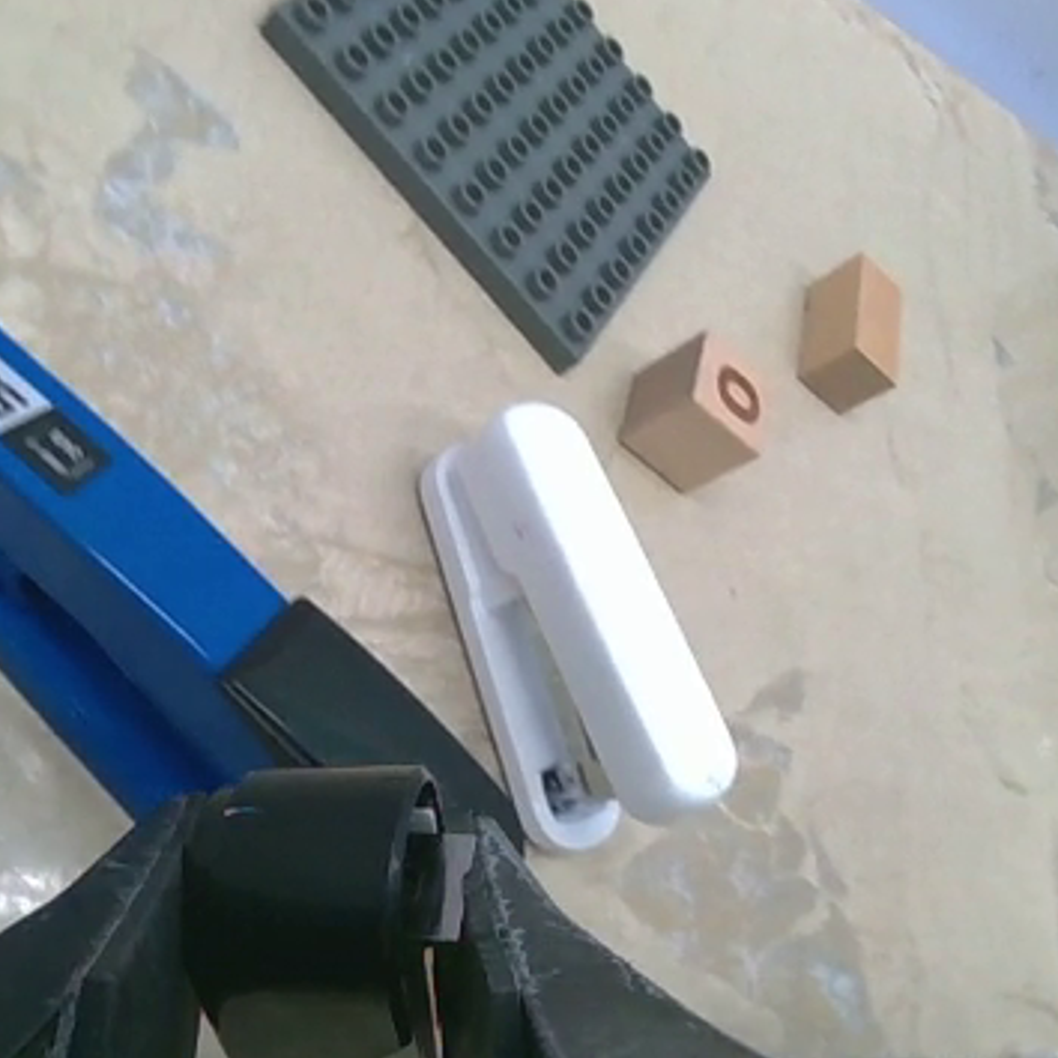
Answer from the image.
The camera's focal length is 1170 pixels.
* **required jaw opening for the white stapler (inches):** 2
* **the white stapler longest visible dimension (inches):** 4
* **depth at the white stapler (inches):** 10
